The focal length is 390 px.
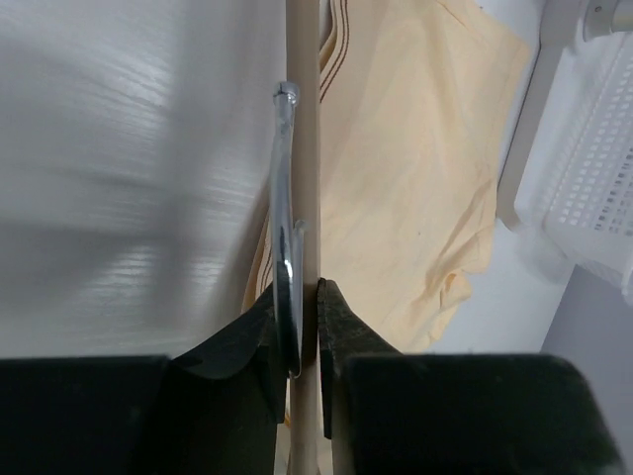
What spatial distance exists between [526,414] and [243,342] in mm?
65

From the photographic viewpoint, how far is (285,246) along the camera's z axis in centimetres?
11.4

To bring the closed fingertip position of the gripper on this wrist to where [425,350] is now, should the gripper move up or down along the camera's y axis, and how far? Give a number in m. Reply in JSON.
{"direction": "down", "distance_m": 0.084}

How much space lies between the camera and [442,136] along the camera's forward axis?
10.77 inches

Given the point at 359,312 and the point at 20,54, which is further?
the point at 359,312

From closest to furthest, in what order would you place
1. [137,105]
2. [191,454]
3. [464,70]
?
[191,454], [137,105], [464,70]

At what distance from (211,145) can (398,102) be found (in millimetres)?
123

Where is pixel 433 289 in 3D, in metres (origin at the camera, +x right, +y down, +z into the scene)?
(0.098, 0.040, 0.330)

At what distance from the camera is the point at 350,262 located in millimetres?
248

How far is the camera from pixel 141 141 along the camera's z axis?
5.60 inches

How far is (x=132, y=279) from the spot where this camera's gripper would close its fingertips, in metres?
0.071

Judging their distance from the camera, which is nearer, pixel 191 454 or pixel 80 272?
pixel 191 454

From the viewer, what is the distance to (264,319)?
0.101 metres

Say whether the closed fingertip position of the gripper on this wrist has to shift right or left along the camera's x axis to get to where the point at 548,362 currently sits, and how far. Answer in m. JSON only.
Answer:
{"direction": "right", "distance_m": 0.026}

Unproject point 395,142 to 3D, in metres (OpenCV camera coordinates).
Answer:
(0.047, -0.063, 0.240)

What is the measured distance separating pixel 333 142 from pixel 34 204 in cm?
13.5

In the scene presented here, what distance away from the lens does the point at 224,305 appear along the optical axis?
7.55 inches

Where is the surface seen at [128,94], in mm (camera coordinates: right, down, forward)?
(-67, -52, 134)

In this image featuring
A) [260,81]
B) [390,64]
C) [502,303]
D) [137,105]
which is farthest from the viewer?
[502,303]

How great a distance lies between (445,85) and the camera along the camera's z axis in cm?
25.7

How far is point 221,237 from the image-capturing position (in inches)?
7.01

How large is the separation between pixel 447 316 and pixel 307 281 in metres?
0.275

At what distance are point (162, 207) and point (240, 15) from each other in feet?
0.270

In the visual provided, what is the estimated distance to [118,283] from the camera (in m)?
0.153

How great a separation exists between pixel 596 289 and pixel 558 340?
4.62 inches

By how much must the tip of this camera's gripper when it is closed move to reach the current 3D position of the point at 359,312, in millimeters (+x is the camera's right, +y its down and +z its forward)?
(34, 32, 120)

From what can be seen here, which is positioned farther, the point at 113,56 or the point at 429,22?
the point at 429,22
